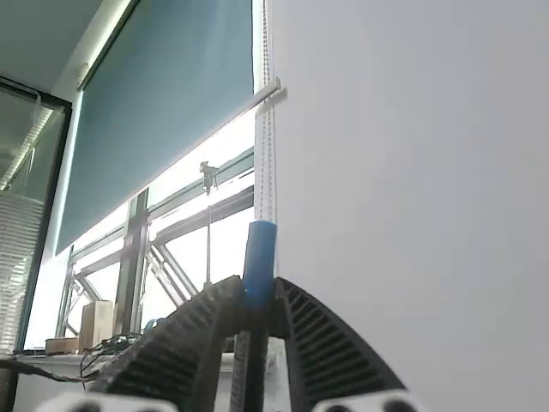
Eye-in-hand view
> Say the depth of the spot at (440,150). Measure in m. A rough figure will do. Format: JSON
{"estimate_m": 0.52}
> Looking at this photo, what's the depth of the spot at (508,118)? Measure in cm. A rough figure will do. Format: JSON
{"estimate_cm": 47}
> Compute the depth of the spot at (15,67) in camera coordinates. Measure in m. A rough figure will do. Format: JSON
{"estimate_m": 2.44}
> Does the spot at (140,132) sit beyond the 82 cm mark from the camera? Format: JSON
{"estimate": true}
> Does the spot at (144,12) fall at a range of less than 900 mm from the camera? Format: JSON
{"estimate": false}
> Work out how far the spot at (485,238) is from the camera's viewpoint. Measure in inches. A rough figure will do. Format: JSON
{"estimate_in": 18}
